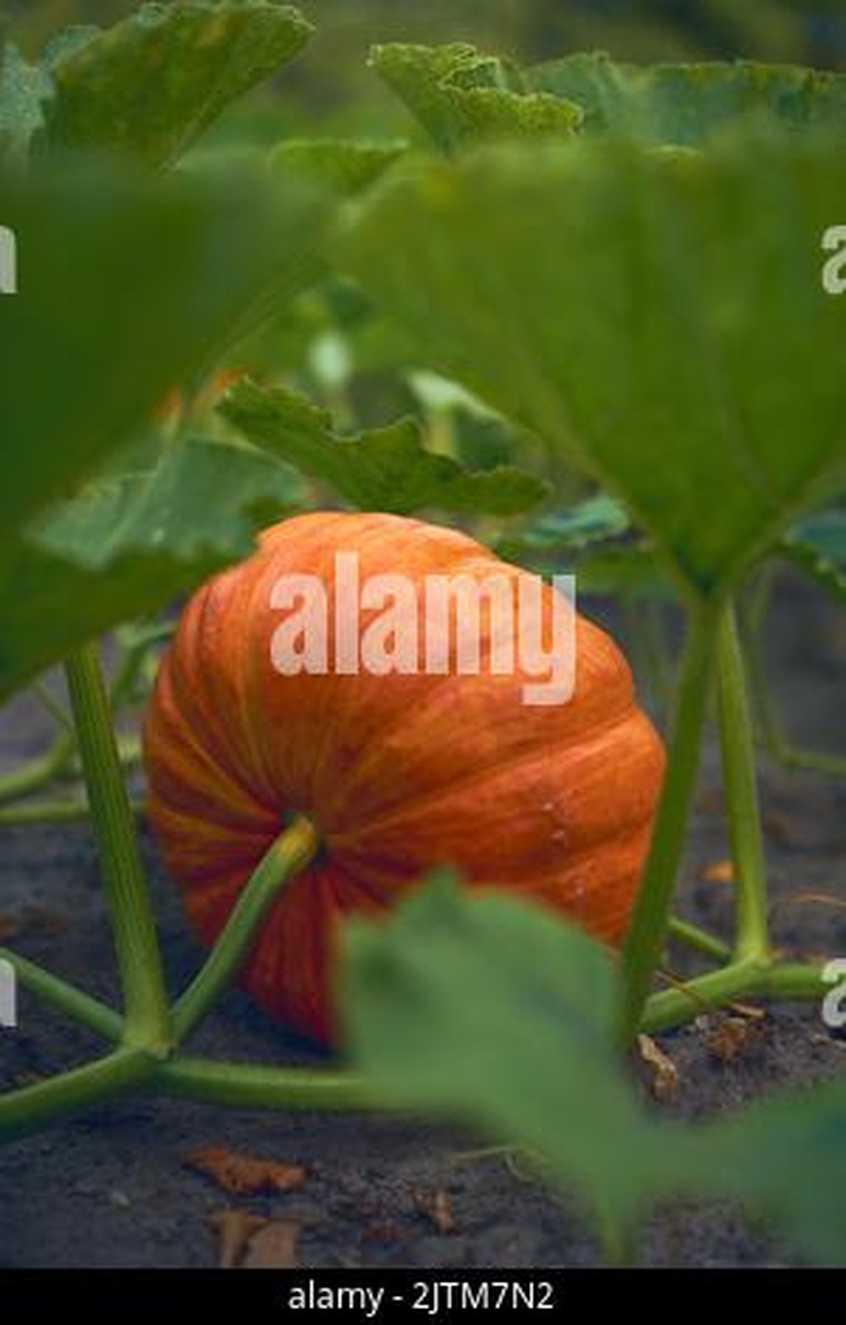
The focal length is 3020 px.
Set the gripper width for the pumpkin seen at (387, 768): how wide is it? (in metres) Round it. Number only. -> 0.3
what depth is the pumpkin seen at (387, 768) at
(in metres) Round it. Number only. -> 1.7
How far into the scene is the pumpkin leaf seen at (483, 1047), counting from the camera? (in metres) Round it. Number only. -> 1.2
